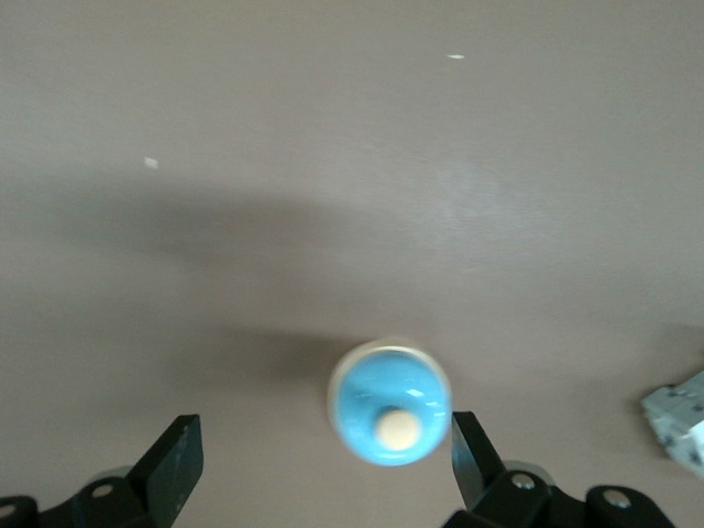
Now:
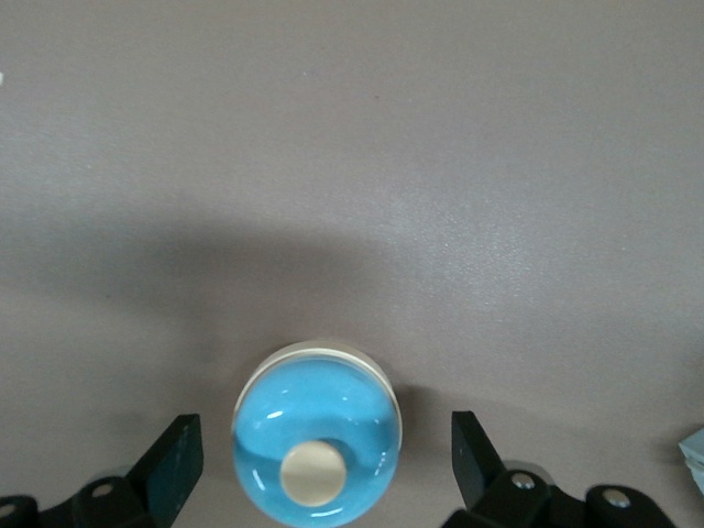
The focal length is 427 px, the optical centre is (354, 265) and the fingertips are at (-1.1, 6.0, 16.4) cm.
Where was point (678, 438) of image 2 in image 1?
[644, 395]
